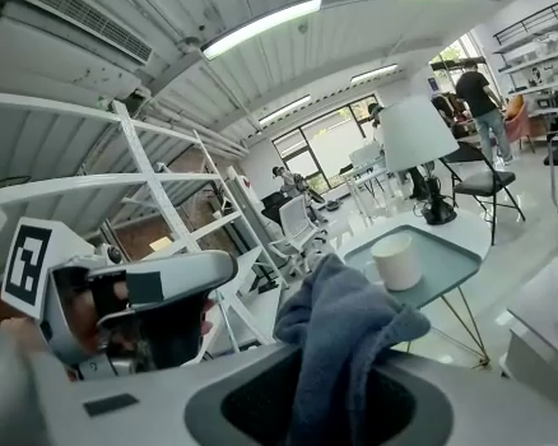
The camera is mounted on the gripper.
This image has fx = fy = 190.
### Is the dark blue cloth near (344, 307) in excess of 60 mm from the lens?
yes

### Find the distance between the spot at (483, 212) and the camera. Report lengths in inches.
46 in

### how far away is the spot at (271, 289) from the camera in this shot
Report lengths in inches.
75 in

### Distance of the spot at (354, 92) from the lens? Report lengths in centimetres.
425 cm

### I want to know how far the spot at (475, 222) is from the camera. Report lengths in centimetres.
34 cm

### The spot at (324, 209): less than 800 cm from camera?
yes

